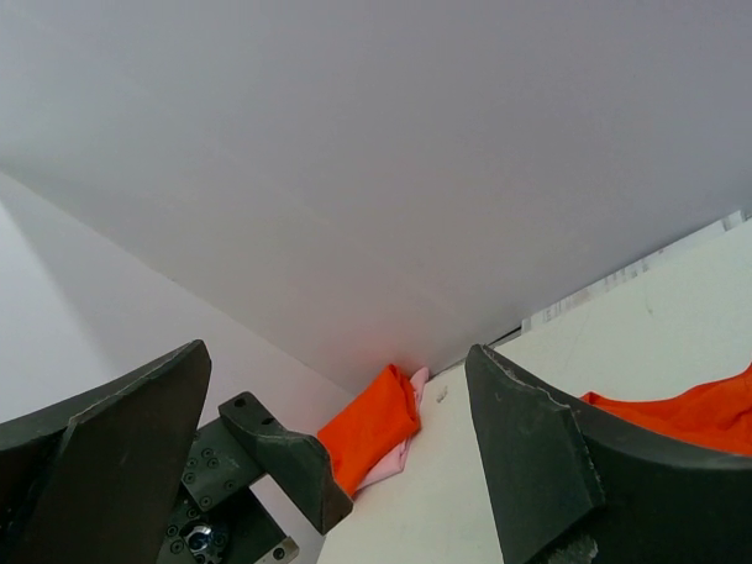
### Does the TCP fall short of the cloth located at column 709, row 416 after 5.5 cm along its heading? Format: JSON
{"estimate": true}

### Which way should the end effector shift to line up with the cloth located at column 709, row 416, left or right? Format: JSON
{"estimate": "right"}

